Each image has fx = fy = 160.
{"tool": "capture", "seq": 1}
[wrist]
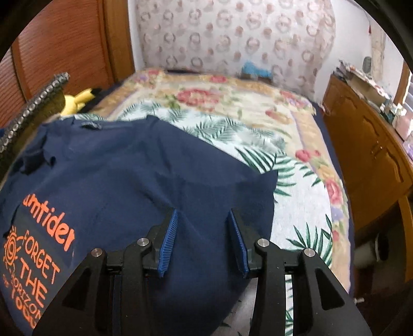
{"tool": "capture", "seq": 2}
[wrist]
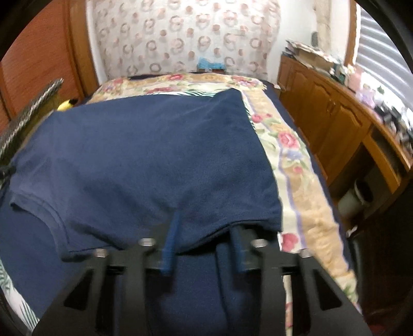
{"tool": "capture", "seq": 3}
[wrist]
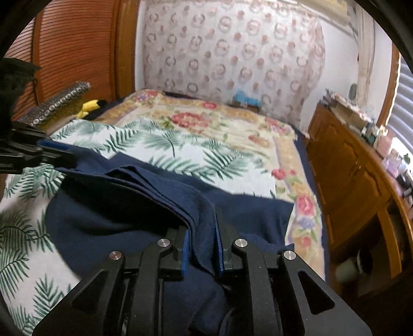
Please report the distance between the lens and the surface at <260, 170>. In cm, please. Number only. 25.5
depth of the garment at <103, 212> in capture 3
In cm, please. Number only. 12.5
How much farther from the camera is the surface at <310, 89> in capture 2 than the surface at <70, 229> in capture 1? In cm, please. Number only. 90.7
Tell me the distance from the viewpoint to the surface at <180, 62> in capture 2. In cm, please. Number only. 159.8
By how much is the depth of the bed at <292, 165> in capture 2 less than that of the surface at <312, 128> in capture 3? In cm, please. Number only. 105.4
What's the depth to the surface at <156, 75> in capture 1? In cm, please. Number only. 104.2
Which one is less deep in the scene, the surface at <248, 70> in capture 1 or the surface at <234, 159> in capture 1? surface at <234, 159> in capture 1
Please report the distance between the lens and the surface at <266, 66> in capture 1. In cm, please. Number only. 134.5
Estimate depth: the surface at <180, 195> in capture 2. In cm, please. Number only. 12.2
